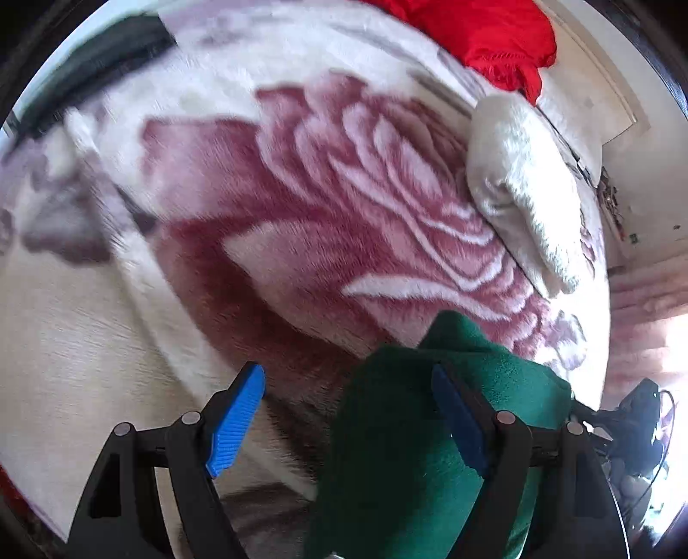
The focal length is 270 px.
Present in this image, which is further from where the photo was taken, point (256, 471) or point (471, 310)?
point (471, 310)

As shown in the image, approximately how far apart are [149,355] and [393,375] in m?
0.153

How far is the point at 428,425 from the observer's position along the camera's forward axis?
0.103 meters

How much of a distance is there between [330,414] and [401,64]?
0.514 m

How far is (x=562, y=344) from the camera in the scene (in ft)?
1.073

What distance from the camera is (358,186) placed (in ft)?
0.728

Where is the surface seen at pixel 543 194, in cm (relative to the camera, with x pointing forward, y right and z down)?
(23.3, 23.5, -11.3)

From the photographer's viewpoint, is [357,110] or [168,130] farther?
[357,110]

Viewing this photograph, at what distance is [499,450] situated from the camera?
57mm

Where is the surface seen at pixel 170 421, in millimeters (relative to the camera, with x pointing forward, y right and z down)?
(134, -116, 88)

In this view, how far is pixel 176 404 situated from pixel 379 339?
0.512ft

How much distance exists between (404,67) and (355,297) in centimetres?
41.6

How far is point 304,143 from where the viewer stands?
0.212m

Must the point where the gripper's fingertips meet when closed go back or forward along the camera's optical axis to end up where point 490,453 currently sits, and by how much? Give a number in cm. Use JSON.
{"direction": "back", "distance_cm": 7.2}

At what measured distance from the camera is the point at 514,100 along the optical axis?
27.6 cm

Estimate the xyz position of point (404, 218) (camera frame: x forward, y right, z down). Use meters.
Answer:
(0.237, 0.057, -0.066)

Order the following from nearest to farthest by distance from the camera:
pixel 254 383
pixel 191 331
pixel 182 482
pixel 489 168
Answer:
1. pixel 182 482
2. pixel 254 383
3. pixel 191 331
4. pixel 489 168

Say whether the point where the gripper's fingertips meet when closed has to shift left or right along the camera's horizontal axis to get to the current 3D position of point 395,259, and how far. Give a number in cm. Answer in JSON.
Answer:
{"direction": "right", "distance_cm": 4.5}

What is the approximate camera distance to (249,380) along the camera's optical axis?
9.7cm

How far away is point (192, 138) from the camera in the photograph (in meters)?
0.177

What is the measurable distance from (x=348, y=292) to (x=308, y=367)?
0.062 metres

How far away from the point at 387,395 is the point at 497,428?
0.186 ft

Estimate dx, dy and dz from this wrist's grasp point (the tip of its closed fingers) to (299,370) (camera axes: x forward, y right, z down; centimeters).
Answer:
(4.2, -2.9, 1.9)

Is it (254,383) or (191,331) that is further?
(191,331)

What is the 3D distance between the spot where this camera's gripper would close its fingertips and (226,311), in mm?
85

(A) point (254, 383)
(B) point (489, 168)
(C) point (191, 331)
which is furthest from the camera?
(B) point (489, 168)

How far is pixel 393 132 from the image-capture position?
26.0cm
